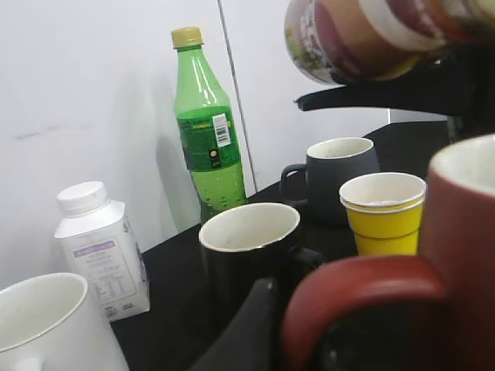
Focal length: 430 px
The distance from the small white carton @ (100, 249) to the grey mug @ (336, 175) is 24.4cm.
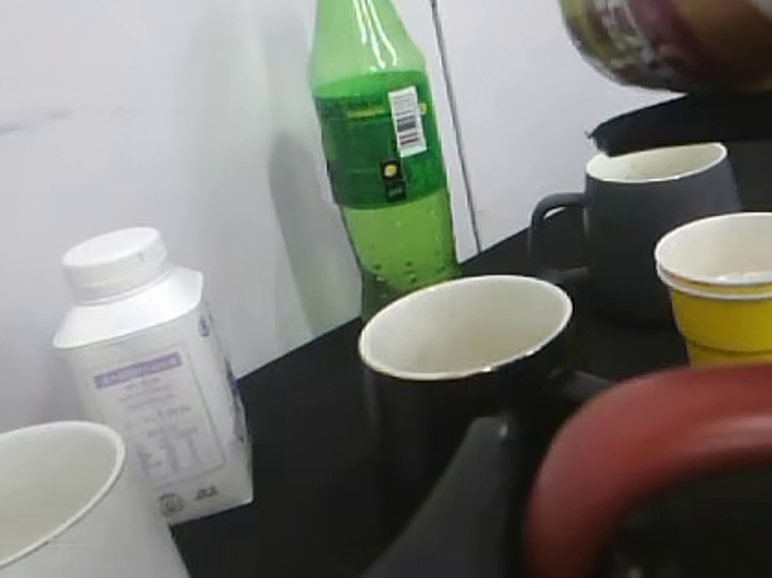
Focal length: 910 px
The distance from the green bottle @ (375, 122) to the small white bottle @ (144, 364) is 15.7cm.
